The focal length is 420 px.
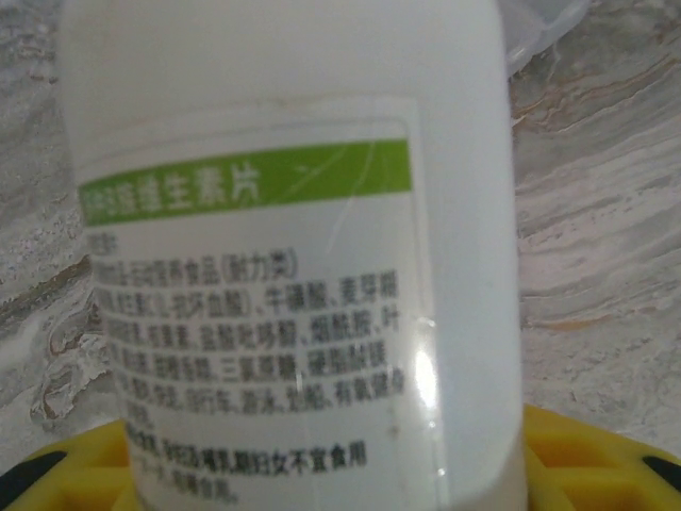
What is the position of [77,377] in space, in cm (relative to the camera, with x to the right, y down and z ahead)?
(-11.8, 5.3, 18.1)

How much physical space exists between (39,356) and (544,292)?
0.219 m

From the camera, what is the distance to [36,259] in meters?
0.205

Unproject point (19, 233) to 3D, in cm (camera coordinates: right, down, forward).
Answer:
(-16.7, -1.2, 21.2)

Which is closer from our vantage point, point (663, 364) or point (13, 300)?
point (663, 364)

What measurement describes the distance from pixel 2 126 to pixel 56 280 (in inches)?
4.36

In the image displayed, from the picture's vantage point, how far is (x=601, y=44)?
0.181 metres

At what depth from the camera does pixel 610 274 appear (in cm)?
15.3

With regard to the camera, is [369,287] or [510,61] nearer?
[369,287]

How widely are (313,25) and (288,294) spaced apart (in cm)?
2.8

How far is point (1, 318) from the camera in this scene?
7.80 inches

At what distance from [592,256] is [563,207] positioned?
0.022 m

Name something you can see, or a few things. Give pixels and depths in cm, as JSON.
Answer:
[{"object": "white bottle", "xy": [287, 256], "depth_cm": 4.3}]

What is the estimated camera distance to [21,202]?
0.217 m

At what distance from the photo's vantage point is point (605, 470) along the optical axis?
5.9 cm

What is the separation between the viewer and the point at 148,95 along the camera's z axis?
44 millimetres

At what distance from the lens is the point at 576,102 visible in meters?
0.175
